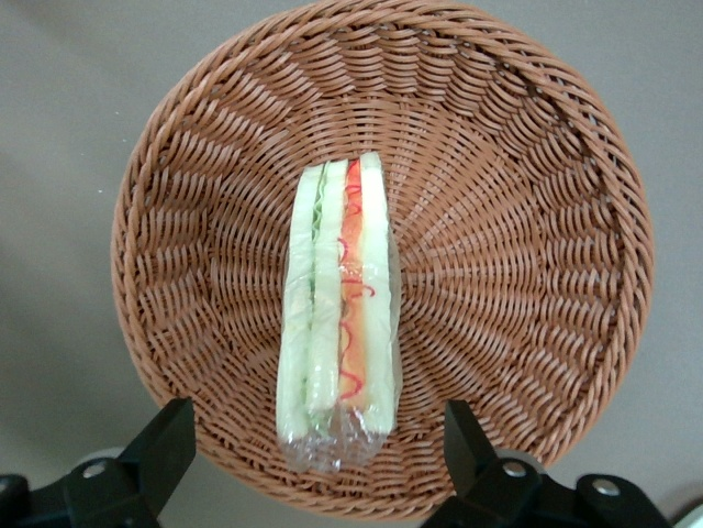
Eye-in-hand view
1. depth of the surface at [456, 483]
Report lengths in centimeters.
13.0 centimeters
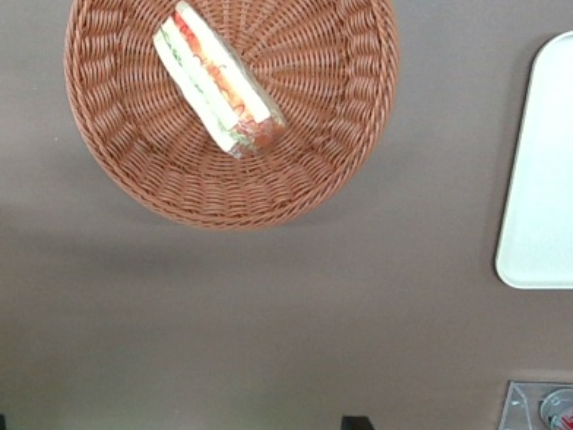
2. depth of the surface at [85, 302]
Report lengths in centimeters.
62.3 centimeters
